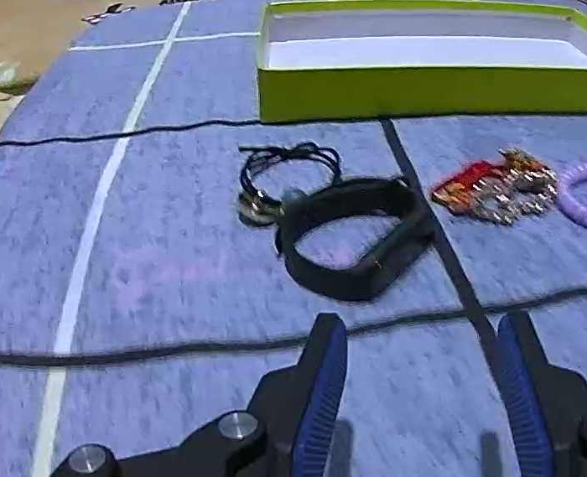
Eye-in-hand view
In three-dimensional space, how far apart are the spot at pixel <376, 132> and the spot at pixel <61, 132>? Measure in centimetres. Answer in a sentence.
A straight line from the spot at pixel <376, 132> to the spot at pixel <61, 132> would be 20.2 cm long.
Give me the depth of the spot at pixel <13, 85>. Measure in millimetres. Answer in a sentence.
The distance between the lens and the spot at pixel <13, 85> is 554 mm.
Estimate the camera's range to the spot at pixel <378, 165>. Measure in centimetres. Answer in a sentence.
Seen from the camera, the spot at pixel <378, 165> lies at a depth of 26.0 cm.
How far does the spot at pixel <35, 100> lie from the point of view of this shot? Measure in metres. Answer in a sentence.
The camera is separated from the spot at pixel <35, 100> by 0.348 m.
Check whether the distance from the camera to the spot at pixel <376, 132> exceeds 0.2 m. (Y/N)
Y.
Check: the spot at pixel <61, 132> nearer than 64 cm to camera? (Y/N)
Y.
